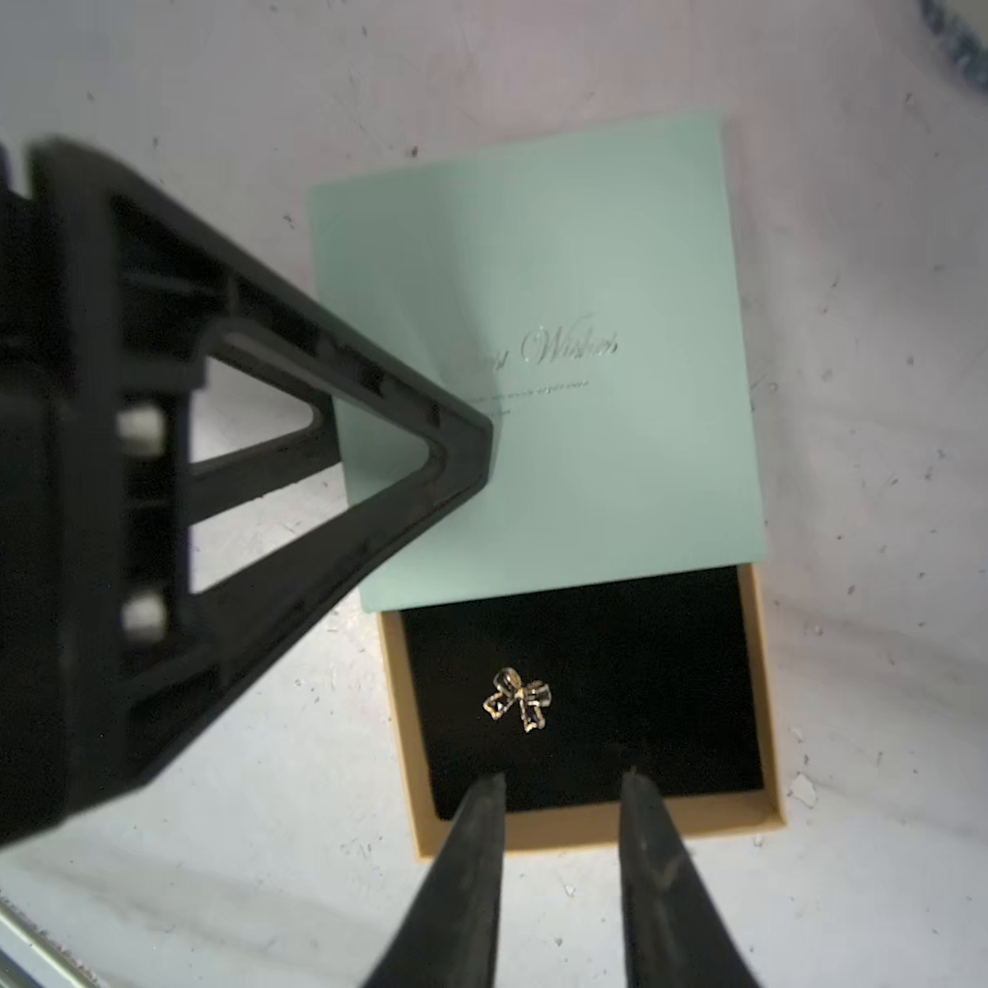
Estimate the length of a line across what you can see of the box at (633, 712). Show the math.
Actual span ≈ 10.1 cm
Edges: (399, 744), (769, 695)
Apparent span = √((769 − 399)² + (744 − 695)²) = 373 px
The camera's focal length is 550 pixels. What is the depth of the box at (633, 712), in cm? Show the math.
Distance = focal length × actual span / apparent span = 550 × 10.1 / 373 = 14.9 cm
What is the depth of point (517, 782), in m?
0.156
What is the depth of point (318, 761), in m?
0.166
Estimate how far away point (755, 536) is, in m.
0.122
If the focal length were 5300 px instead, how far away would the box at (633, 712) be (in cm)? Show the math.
Distance = focal length × actual span / apparent span = 5300 × 10.1 / 373 = 143.5 cm
